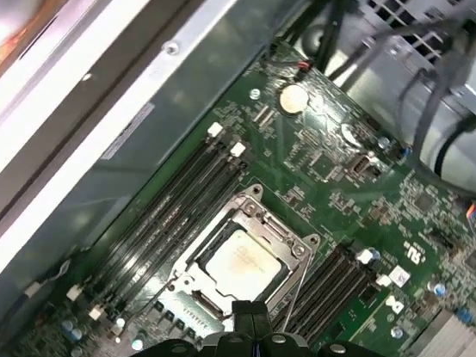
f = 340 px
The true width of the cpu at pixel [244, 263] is 0.043 metres.
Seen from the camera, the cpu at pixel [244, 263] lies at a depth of 0.240 metres.
